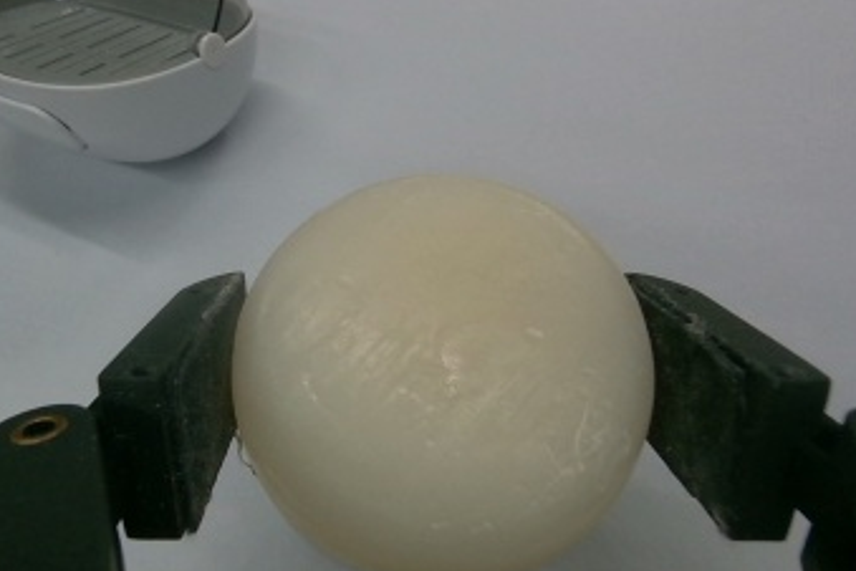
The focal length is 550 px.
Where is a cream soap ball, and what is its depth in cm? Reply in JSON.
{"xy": [443, 362], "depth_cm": 7.5}
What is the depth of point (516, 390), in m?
0.074
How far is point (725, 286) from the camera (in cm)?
15.8
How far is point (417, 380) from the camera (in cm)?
7.4
